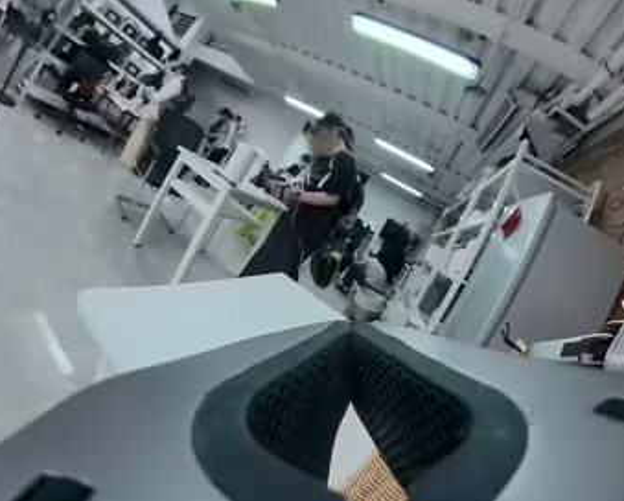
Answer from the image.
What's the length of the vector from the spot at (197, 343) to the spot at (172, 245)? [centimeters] Just about 218.3 centimeters.
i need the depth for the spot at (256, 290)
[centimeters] The camera is 66.4 centimeters from the spot at (256, 290).
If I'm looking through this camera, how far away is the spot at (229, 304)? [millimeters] Around 534 millimeters.
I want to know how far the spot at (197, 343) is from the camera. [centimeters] 39.1 centimeters, roughly.
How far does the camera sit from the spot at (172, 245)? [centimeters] The depth is 231.0 centimeters.
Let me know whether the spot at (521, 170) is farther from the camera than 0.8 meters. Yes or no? yes
